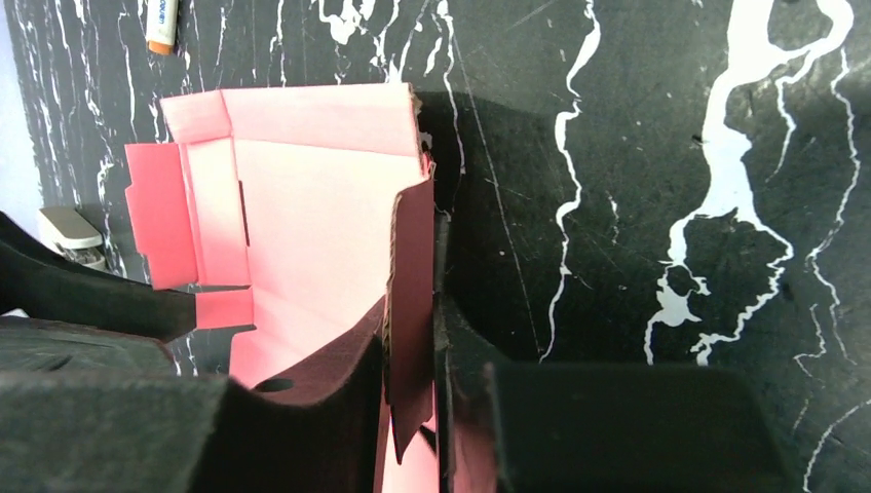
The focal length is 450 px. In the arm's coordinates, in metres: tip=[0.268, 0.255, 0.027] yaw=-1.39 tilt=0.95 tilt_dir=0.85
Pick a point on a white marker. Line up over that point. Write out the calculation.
White marker: at (155, 35)
Going straight down, the gripper lands at: (435, 296)
Error right in the image ≈ -0.185 m
Error up in the image ≈ 0.117 m
Image right, in the arm's axes = (cos(yaw), sin(yaw)) = (cos(-1.39), sin(-1.39)) = (0.180, -0.984)
Image up, in the arm's axes = (-sin(yaw), cos(yaw)) = (0.984, 0.180)
Move = error right × image right + error up × image up = -0.185 × (0.180, -0.984) + 0.117 × (0.984, 0.180) = (0.082, 0.203) m
Target = tip + move = (0.268, 0.255) + (0.082, 0.203) = (0.350, 0.458) m
Length of the move = √(0.082² + 0.203²) = 0.219 m
Lined up already (within 0.02 m)? 0.219 ≥ 0.02, so no
